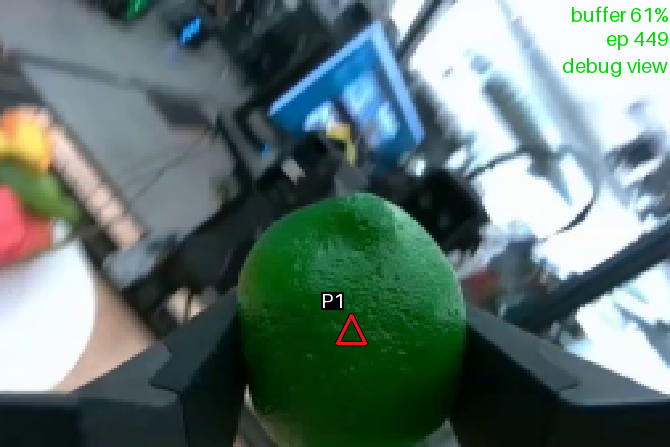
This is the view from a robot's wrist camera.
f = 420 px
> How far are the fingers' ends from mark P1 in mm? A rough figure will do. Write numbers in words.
thirty-two millimetres
